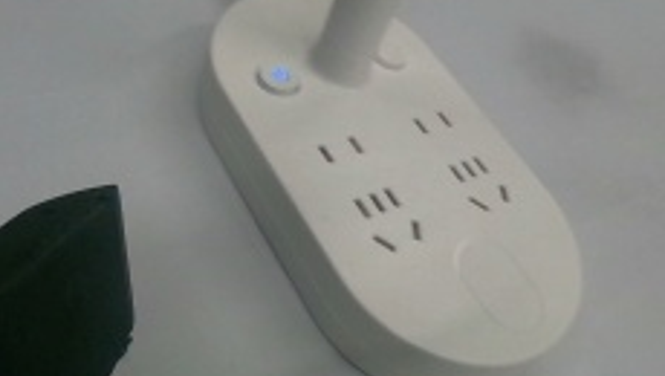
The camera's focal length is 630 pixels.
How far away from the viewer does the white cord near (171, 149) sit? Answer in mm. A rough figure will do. no white cord visible
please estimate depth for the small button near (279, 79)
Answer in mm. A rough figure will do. 229
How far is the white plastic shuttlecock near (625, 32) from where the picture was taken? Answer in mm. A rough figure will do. not in the image
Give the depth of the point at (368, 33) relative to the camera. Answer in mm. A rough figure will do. 222
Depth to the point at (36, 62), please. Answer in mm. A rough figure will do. 246
